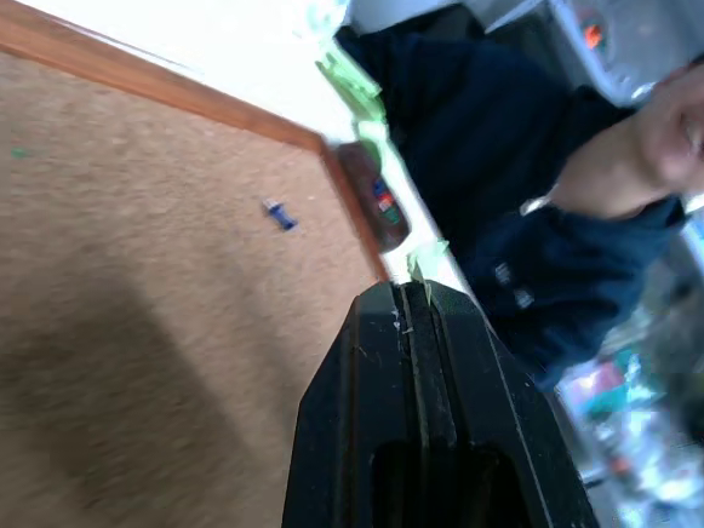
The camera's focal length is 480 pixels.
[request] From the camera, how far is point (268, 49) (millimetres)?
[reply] 386 mm
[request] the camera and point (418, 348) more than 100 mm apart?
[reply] nope
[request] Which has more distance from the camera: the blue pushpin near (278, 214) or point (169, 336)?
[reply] the blue pushpin near (278, 214)
